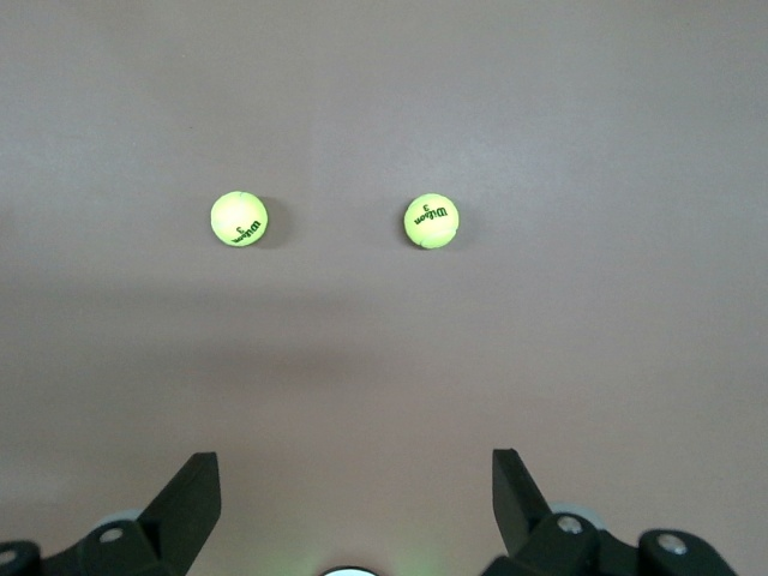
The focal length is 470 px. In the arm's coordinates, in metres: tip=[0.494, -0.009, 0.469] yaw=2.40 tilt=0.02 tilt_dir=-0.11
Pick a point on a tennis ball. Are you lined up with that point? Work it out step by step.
Tennis ball: pixel (238, 213)
Going straight down, the gripper lands at: (382, 288)
Gap right in the image ≈ -0.170 m
Gap up in the image ≈ 0.102 m
Image right, in the arm's axes = (cos(yaw), sin(yaw)) = (cos(2.40), sin(2.40)) = (-0.737, 0.675)
Image up, in the arm's axes = (-sin(yaw), cos(yaw)) = (-0.675, -0.737)
Move = gap right × image right + gap up × image up = -0.170 × (-0.737, 0.675) + 0.102 × (-0.675, -0.737) = (0.056, -0.190) m
Goal = tip + move = (0.494, -0.009) + (0.056, -0.190) = (0.550, -0.199) m
Distance to move = √(0.056² + (-0.190)²) = 0.198 m
Lined up (within 0.02 m)? 0.198 ≥ 0.02, so no
